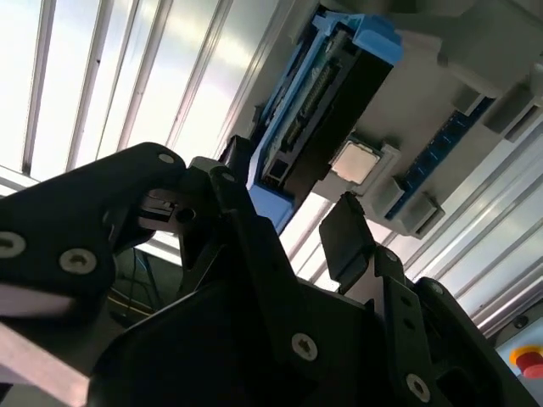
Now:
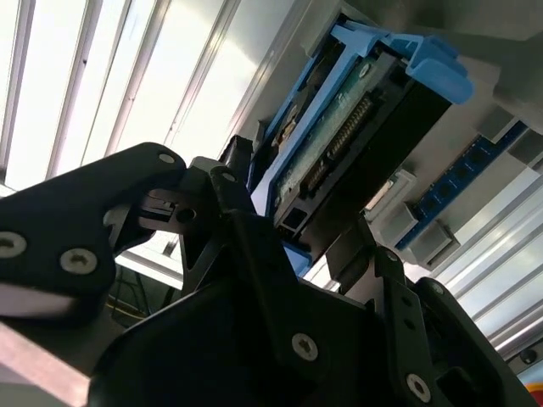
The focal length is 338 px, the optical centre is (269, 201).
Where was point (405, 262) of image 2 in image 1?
[397, 234]
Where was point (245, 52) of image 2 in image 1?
[239, 46]
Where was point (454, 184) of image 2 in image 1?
[435, 156]
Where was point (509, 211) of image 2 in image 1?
[491, 182]
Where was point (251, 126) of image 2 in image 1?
[248, 111]
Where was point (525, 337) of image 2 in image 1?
[517, 304]
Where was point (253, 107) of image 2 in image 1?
[249, 94]
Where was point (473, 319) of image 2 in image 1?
[466, 288]
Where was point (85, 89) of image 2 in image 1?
[99, 86]
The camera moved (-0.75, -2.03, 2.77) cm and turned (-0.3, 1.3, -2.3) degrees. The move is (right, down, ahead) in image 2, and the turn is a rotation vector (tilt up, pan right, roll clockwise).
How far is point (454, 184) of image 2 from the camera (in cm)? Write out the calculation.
Same point in image 1: (435, 156)
Lens distortion: small
With the camera's turn undone = (435, 156) rotated by (0.3, -1.3, 2.3) degrees = (427, 161)
Parallax in x = 427 - 454 = -27 px
Pixels from centre = 427 - 269 = 158 px
Depth = (focal length * move right - pixels from centre * move ahead) / parallax = (338 * (-0.75) - 158 * 2.77) / (-27) = (-253.5 - 437.66) / (-27) = -691.16 / (-27) = 25.6 cm
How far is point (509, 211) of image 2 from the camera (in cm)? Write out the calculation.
Same point in image 1: (491, 182)
Lens distortion: small
With the camera's turn undone = (491, 182) rotated by (0.3, -1.3, 2.3) degrees = (481, 189)
Parallax in x = 481 - 509 = -28 px
Pixels from centre = 481 - 269 = 212 px
Depth = (focal length * move right - pixels from centre * move ahead) / parallax = (338 * (-0.75) - 212 * 2.77) / (-28) = (-253.5 - 587.24) / (-28) = -840.74 / (-28) = 30.0 cm
